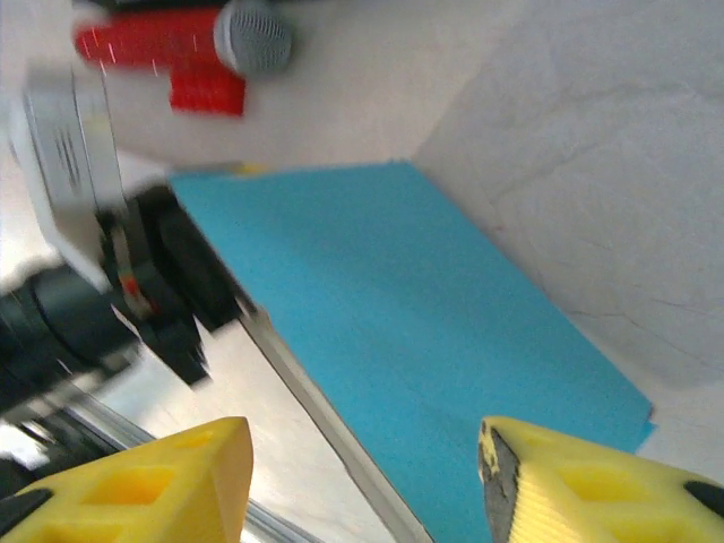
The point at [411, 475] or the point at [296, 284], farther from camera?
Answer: The point at [296, 284]
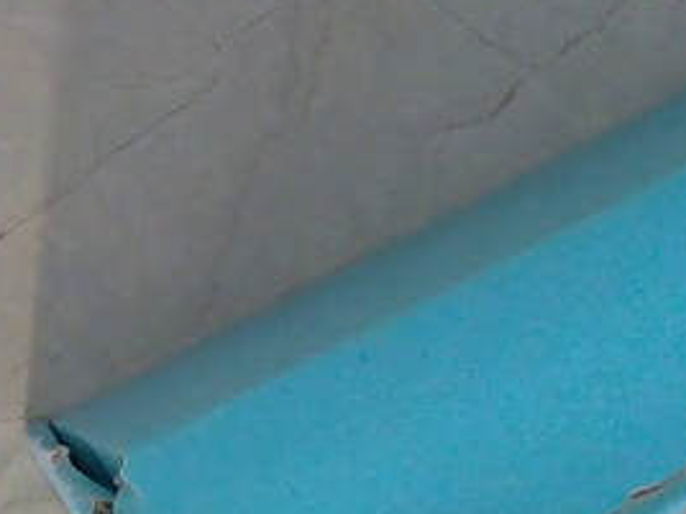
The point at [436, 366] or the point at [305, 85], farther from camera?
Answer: The point at [305, 85]
